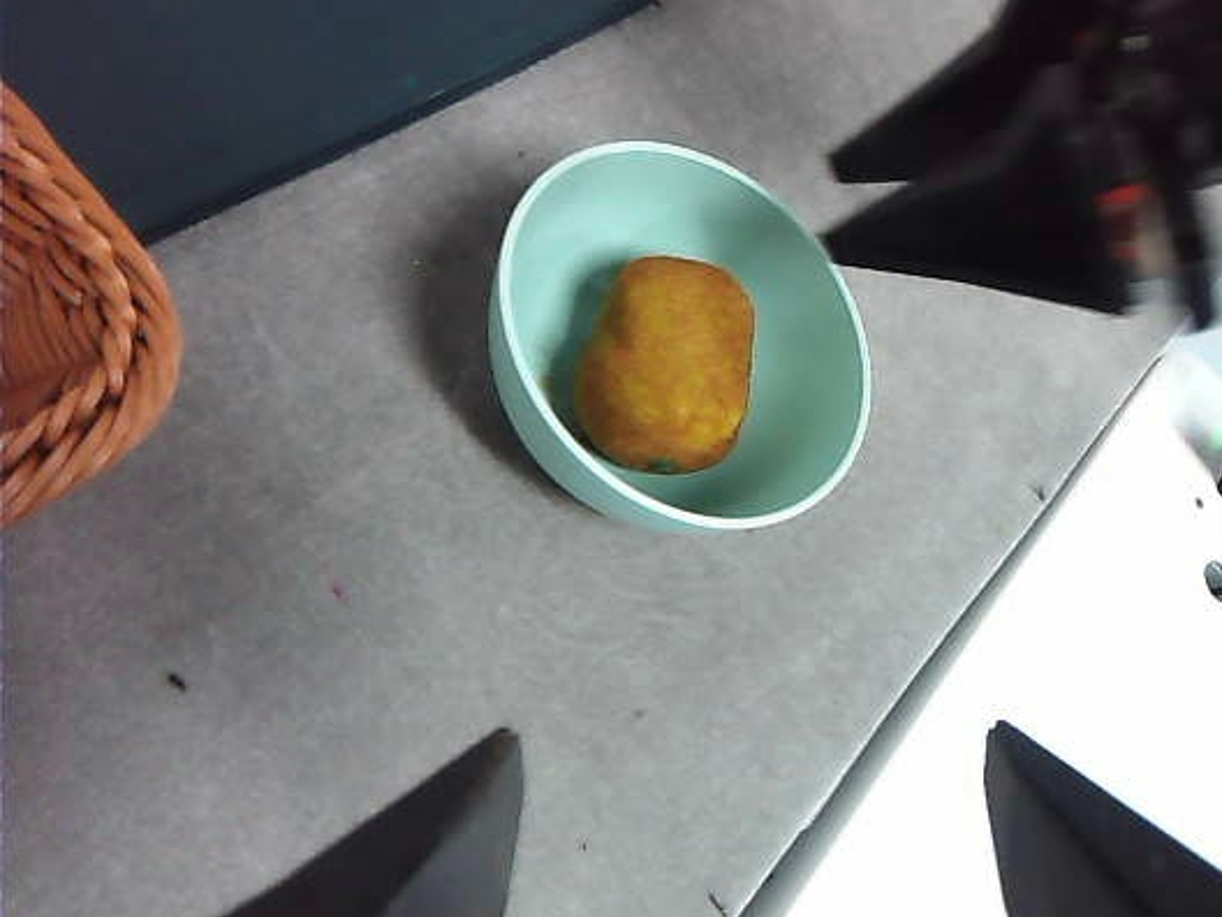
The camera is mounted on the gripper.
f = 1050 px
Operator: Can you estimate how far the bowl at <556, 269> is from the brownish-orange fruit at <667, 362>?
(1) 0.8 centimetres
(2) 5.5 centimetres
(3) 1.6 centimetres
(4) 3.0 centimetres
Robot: 2
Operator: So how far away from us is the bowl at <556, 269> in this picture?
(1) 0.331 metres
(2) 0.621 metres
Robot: 1
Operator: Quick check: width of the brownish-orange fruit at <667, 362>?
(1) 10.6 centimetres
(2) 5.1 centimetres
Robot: 2
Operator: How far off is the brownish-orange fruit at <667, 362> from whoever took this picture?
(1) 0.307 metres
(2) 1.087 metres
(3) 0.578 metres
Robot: 1
